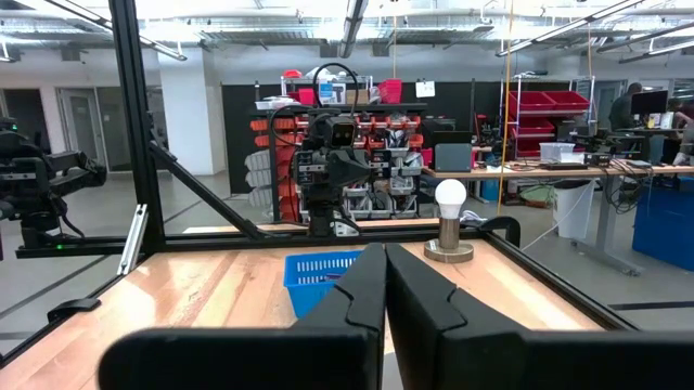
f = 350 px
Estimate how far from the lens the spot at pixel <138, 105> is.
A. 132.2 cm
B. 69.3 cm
B. 69.3 cm
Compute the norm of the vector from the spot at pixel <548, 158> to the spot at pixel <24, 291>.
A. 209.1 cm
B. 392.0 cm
B. 392.0 cm
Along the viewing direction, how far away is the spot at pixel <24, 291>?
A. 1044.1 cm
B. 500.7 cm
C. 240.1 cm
C. 240.1 cm
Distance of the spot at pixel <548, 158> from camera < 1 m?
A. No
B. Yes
A. No
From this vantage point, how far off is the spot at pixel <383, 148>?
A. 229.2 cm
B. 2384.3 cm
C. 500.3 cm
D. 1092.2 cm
A. 229.2 cm
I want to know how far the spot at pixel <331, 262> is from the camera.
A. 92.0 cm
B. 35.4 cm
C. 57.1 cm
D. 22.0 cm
C. 57.1 cm
